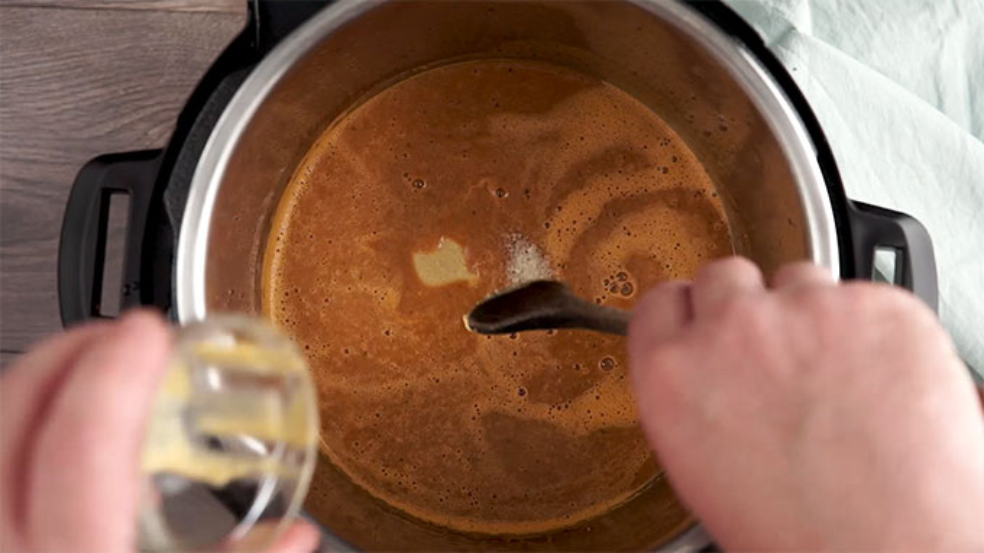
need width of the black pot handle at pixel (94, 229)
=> The black pot handle at pixel (94, 229): about 35 millimeters.
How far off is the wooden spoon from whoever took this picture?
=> I'd say 632 millimeters.
